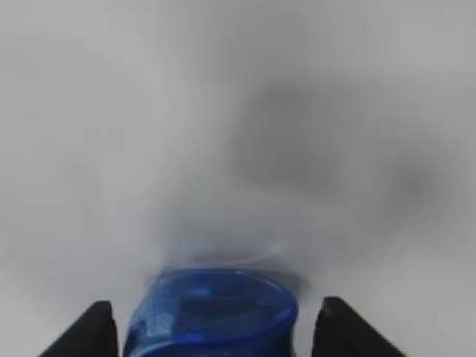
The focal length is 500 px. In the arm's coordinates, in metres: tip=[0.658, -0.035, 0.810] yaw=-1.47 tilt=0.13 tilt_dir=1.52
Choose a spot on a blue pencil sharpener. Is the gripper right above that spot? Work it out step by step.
Blue pencil sharpener: at (212, 336)
Spot straight below the gripper: (212, 312)
Gap right in the image ≈ 0.001 m
Gap up in the image ≈ 0.005 m (as if seen from straight overhead; perspective puts the point's pixel below the landing spot)
Image right, in the arm's axes = (cos(yaw), sin(yaw)) = (cos(-1.47), sin(-1.47)) = (0.101, -0.995)
Image up, in the arm's axes = (-sin(yaw), cos(yaw)) = (0.995, 0.101)
Move = gap right × image right + gap up × image up = 0.001 × (0.101, -0.995) + 0.005 × (0.995, 0.101) = (0.005, 0.000) m
Goal = tip + move = (0.658, -0.035) + (0.005, 0.000) = (0.663, -0.035) m
Length of the move = √(0.005² + 0.000²) = 0.005 m
Lined up (within 0.02 m)? 0.005 < 0.02, so yes
